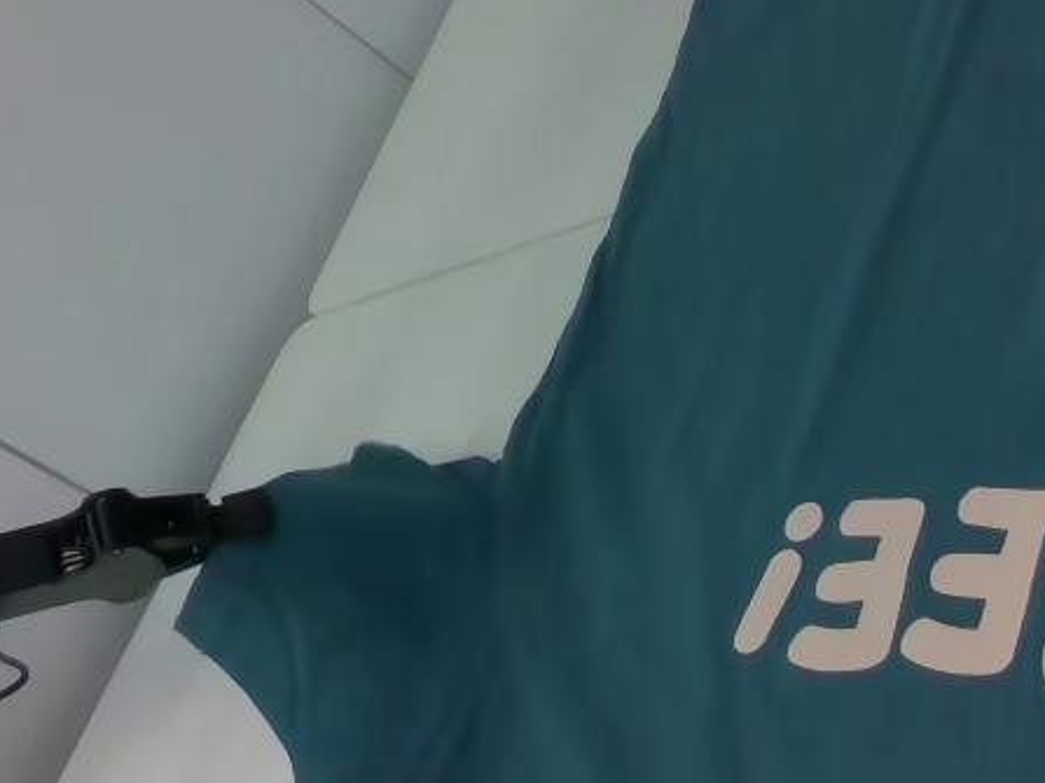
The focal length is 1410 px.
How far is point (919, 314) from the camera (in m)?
0.45
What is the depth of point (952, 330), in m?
0.44
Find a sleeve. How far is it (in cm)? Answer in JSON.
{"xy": [321, 613], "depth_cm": 57.1}
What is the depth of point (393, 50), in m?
1.04
